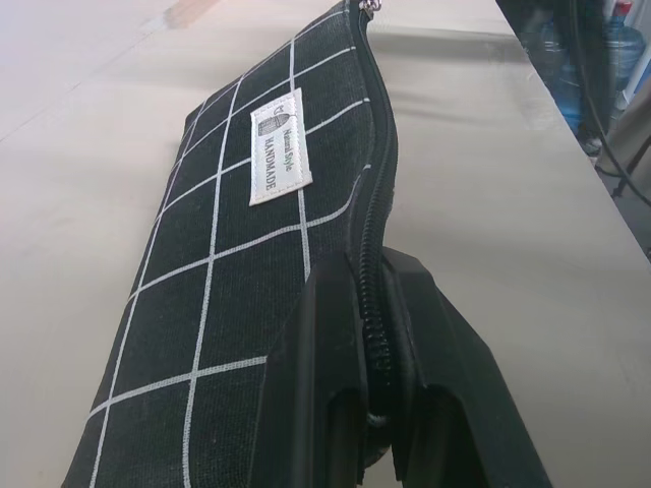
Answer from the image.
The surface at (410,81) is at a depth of 0.324 metres.
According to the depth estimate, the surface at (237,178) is 0.162 metres from the camera.
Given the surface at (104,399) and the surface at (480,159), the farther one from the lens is the surface at (480,159).
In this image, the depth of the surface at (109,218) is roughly 0.230 metres.
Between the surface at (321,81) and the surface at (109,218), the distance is 0.150 metres.
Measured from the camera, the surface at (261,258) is 0.126 metres away.
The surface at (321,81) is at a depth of 0.162 metres.
